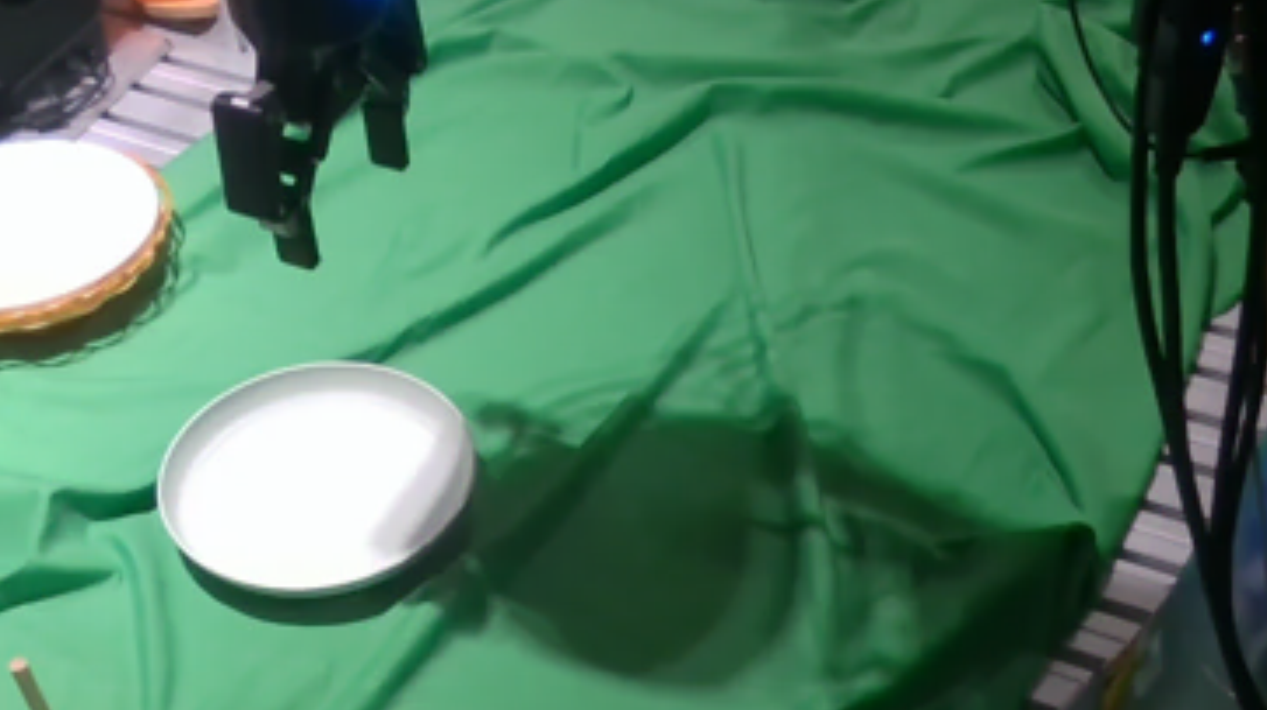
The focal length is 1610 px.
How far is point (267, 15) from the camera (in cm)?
72.0
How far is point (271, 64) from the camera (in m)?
0.739
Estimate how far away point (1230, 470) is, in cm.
70.2
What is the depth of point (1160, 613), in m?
0.716
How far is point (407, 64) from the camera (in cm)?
83.5
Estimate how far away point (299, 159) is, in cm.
76.7
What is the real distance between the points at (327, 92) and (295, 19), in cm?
4.6
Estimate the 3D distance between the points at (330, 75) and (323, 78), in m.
0.004
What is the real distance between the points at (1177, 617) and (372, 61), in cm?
45.5
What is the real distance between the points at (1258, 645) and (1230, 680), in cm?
1.9
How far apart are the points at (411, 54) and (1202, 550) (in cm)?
45.6
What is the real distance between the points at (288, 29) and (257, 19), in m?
0.016
